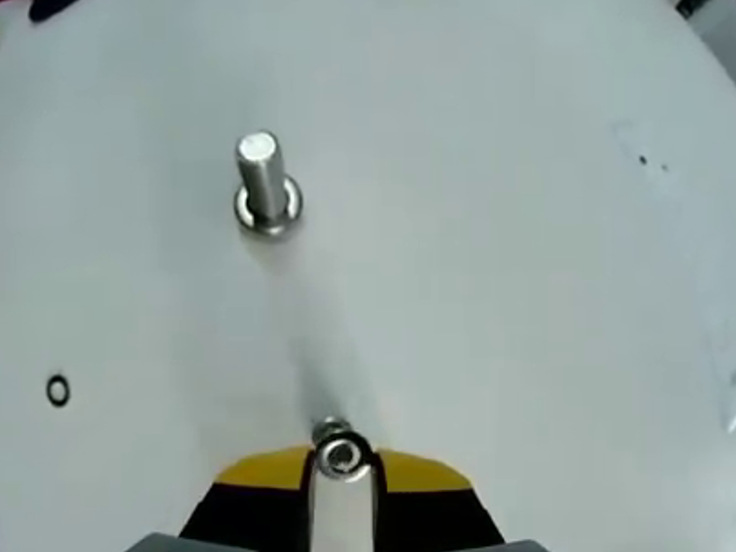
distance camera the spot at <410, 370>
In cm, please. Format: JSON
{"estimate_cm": 19.3}

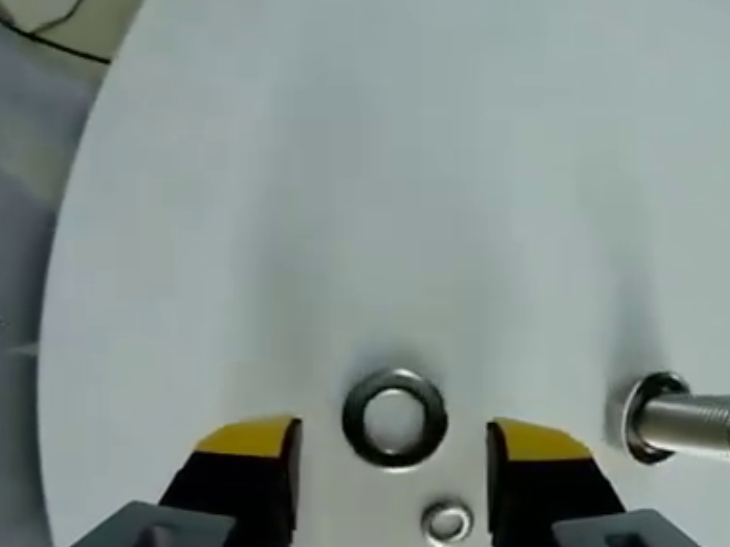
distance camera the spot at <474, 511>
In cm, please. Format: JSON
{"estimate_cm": 12.1}

